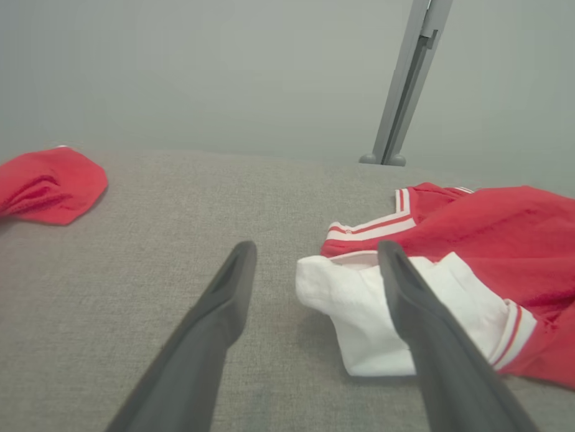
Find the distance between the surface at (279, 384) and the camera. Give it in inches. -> around 6.3 in
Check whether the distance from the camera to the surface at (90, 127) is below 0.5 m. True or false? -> false
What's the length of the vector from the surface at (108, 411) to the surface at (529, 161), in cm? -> around 91.5 cm
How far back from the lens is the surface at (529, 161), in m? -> around 0.699 m
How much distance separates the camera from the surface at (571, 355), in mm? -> around 158 mm
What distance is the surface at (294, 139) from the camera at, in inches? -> around 27.3 in
